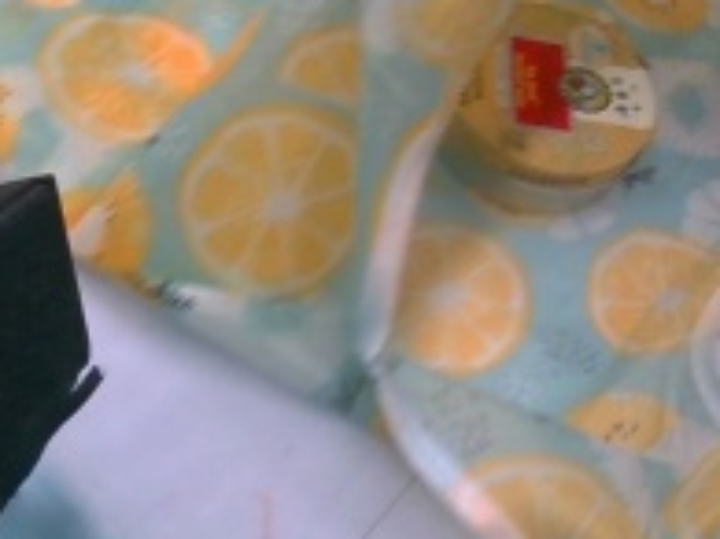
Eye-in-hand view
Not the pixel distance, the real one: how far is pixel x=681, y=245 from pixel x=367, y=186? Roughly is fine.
5 inches
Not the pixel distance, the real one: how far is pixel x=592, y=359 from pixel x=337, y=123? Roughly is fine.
4 inches
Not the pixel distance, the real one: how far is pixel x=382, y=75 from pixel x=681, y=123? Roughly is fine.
6 inches
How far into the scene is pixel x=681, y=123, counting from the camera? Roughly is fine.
11 inches
